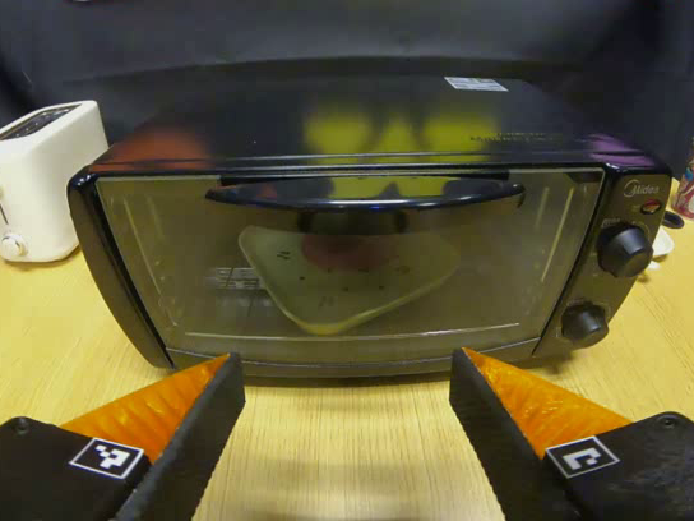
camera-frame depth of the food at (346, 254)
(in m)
Around 0.198 m.
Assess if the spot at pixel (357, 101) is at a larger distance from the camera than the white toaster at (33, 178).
No.
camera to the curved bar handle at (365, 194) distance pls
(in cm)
Around 15.5 cm.
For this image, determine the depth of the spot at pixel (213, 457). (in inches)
Around 4.6 in.
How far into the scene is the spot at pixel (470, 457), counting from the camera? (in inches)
Around 9.0 in.
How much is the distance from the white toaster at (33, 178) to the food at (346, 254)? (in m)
Around 0.345 m.
